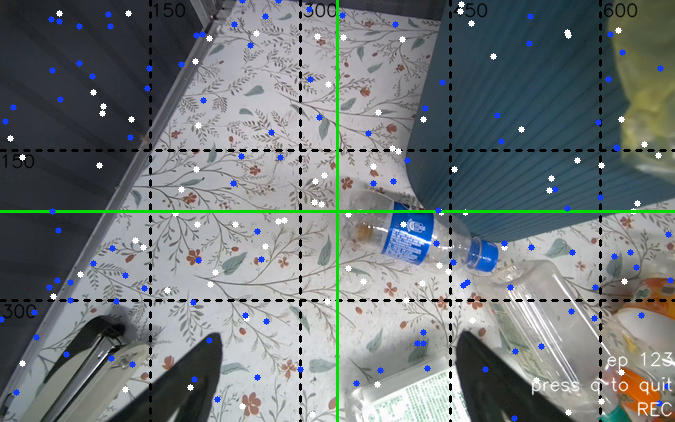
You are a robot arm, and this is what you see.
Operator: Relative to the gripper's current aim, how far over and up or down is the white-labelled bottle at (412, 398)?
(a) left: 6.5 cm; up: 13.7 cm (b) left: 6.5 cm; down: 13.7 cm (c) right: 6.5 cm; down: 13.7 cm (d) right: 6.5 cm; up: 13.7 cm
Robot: c
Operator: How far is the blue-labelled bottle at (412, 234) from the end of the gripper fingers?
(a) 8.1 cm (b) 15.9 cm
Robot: b
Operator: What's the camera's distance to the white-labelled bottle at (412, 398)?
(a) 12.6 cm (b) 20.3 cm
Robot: b
